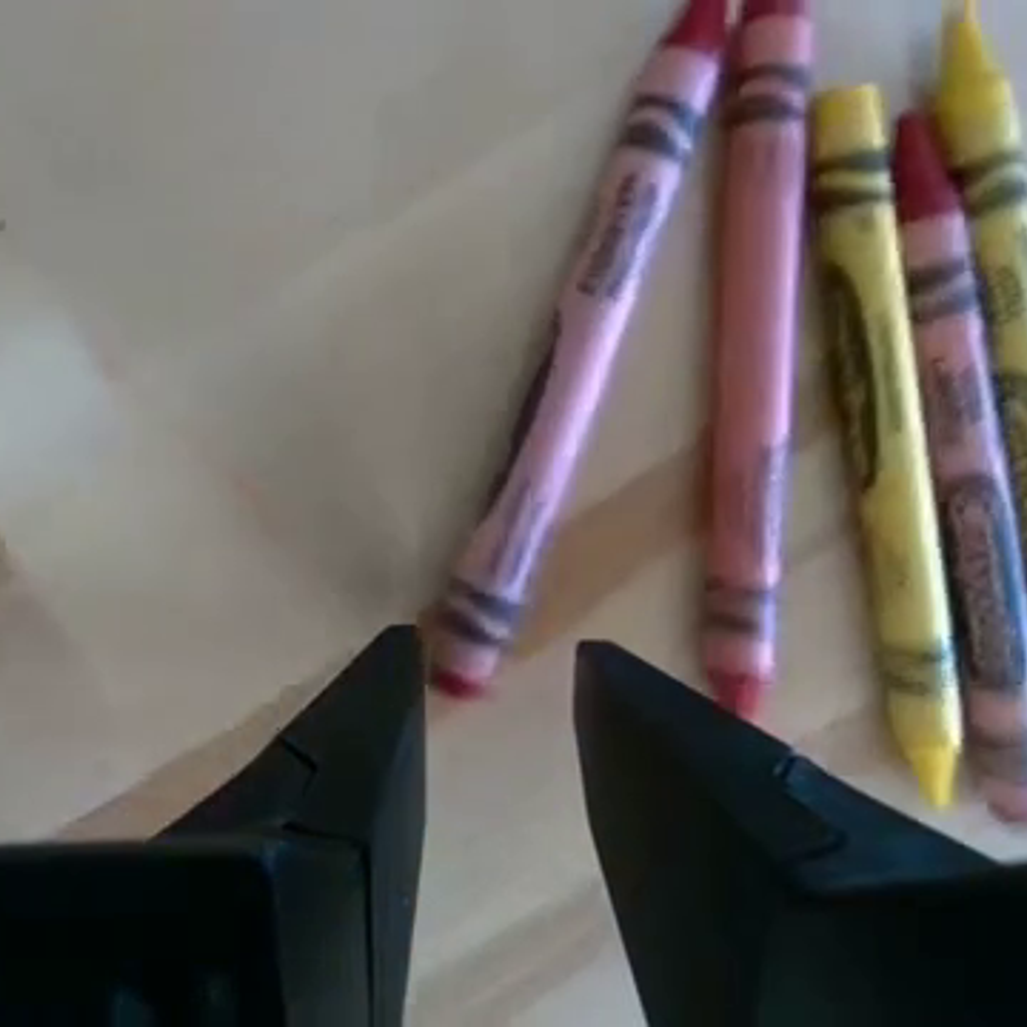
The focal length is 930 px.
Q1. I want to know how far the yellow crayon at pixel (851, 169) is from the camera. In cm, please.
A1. 10.8 cm

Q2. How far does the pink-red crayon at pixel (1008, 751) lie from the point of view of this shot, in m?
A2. 0.119 m

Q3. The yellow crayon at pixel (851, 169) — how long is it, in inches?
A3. 3.6 in

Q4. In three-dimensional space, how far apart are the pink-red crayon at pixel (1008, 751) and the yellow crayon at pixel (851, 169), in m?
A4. 0.076 m

